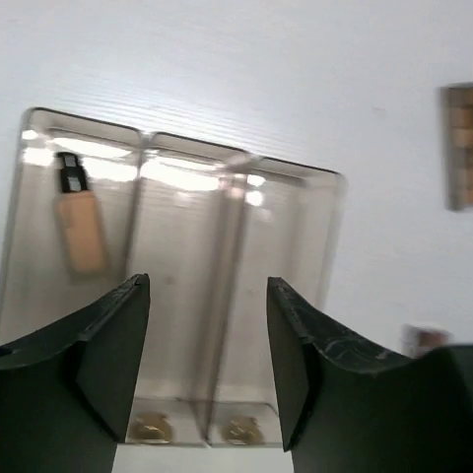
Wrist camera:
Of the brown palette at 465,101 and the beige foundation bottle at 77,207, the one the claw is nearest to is the beige foundation bottle.
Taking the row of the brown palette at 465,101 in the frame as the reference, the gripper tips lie below it.
